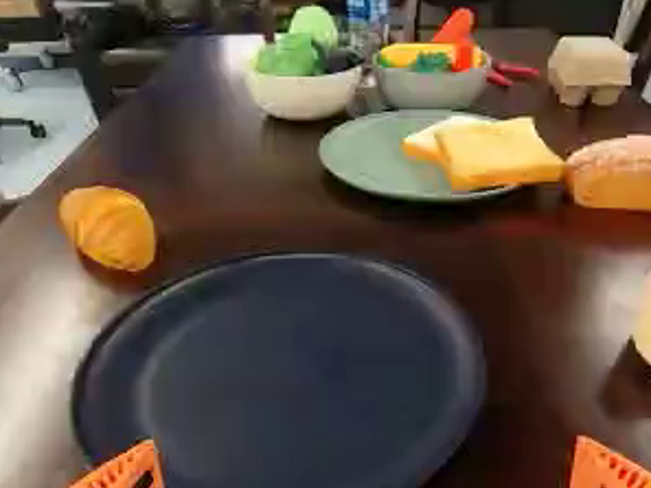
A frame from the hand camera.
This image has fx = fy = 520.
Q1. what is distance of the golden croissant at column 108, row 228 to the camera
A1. ~456 millimeters

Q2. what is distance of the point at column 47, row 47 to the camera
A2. ~3973 millimeters

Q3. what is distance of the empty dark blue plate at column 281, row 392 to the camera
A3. ~312 millimeters

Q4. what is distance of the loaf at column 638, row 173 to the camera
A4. ~491 millimeters

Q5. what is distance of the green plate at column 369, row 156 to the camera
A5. ~639 millimeters

